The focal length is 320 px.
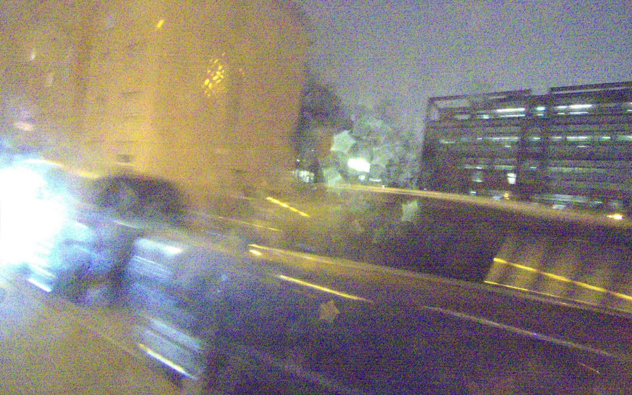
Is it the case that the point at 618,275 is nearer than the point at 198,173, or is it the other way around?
the point at 618,275

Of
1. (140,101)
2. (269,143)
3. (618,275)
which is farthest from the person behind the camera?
(269,143)

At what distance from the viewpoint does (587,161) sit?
35.3 meters

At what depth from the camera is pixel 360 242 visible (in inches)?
78.2

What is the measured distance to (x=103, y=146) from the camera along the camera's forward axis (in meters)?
20.4

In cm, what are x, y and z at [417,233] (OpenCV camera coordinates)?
(57, 15, 183)

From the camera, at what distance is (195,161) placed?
64.8 ft

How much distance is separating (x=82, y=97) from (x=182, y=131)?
11.1m

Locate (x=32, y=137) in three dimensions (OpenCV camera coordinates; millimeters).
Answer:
(-9574, -2227, 10896)

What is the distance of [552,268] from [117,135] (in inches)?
893

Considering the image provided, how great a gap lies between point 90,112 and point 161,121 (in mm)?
8035

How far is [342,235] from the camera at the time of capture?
6.63 ft

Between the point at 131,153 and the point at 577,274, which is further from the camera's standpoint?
the point at 131,153

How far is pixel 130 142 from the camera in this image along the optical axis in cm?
1855

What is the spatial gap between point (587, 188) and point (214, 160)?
38681mm

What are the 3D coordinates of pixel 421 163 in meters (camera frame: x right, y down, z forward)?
(11.20, -4.45, 34.97)

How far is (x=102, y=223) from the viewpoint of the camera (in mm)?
3901

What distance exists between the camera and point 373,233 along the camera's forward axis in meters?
1.90

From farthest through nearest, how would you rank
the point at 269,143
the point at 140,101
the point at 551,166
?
1. the point at 551,166
2. the point at 269,143
3. the point at 140,101

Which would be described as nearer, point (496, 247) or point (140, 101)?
point (496, 247)

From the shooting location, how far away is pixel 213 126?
20480 mm

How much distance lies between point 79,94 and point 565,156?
4687cm

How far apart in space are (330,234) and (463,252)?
2.50 feet
